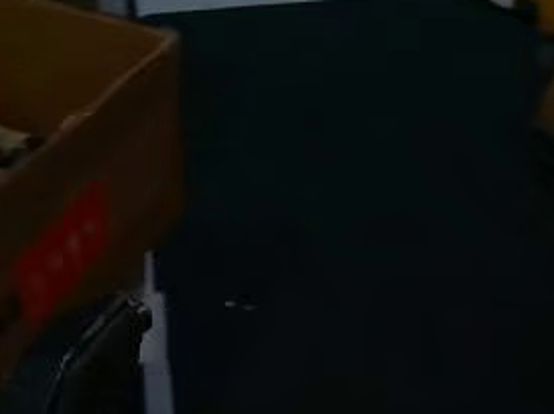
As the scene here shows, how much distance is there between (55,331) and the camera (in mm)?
97

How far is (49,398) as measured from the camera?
0.082m

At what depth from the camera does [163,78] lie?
2.131 ft

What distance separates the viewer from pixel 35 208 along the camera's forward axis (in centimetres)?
55.2

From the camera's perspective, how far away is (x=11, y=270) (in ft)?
1.806
